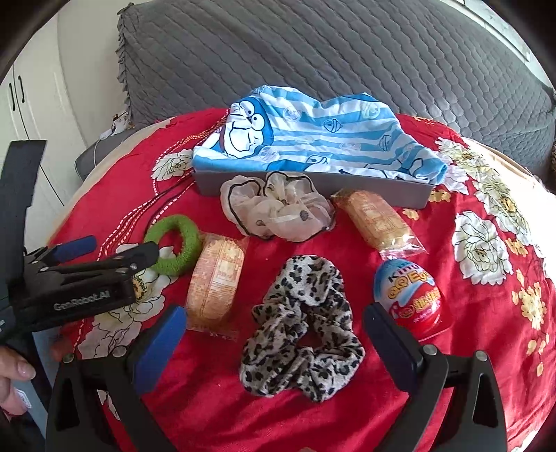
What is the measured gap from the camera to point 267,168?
9.19 inches

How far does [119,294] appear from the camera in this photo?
91mm

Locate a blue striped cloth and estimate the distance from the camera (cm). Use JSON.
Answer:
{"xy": [313, 139], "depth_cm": 34.1}

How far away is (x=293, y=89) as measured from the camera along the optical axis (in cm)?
33.5

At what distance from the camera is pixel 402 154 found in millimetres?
233

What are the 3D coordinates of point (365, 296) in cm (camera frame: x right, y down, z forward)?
(7.3, 4.4, 16.0)

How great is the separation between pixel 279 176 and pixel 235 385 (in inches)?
7.25

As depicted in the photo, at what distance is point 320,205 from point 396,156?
182 millimetres

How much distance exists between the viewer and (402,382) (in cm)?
6.1

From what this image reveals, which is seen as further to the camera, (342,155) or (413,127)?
(413,127)

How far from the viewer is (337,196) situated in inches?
8.55

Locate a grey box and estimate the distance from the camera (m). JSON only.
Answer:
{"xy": [370, 186], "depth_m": 0.214}

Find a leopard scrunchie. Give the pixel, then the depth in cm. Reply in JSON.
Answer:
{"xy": [302, 327], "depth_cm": 12.5}

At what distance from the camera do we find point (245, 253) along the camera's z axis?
7.64 inches

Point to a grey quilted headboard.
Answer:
(313, 52)

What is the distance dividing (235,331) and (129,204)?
255 millimetres

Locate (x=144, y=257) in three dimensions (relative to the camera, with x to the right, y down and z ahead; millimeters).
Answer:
(-97, 10, 136)

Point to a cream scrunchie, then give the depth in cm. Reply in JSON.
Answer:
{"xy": [278, 209], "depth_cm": 17.6}

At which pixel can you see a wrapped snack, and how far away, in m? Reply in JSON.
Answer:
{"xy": [215, 282], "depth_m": 0.169}

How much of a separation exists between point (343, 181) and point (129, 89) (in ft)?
2.907

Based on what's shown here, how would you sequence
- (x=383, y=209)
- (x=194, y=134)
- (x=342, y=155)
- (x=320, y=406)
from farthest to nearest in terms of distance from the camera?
(x=194, y=134) → (x=342, y=155) → (x=383, y=209) → (x=320, y=406)

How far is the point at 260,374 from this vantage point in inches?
4.12

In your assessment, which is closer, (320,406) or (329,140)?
(320,406)
